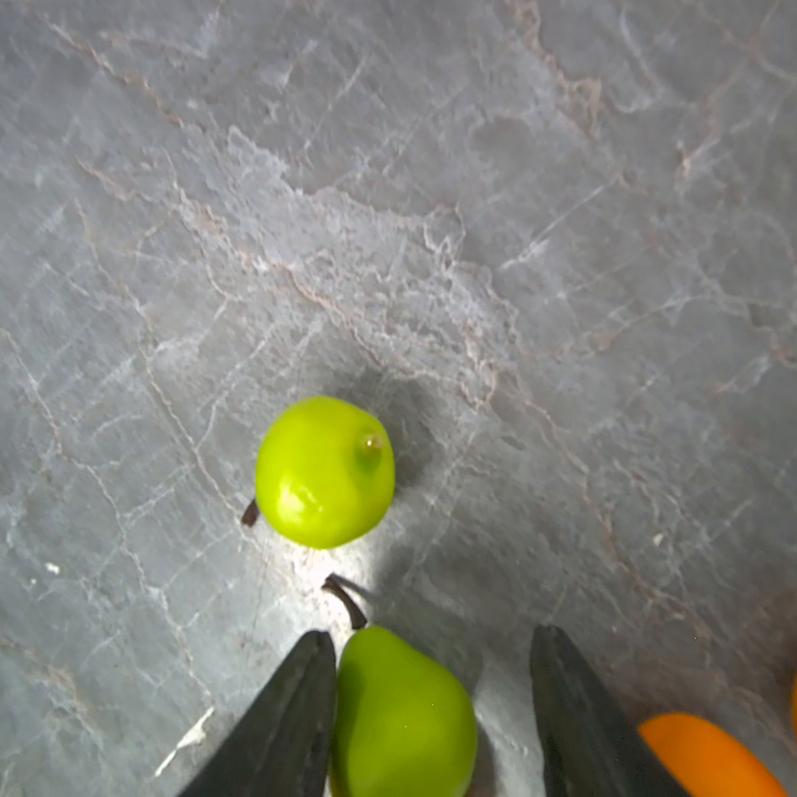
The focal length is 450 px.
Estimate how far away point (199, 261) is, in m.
0.122
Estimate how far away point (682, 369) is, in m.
0.101
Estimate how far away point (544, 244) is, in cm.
10.6
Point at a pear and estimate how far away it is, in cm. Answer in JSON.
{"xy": [406, 715], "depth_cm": 8.6}
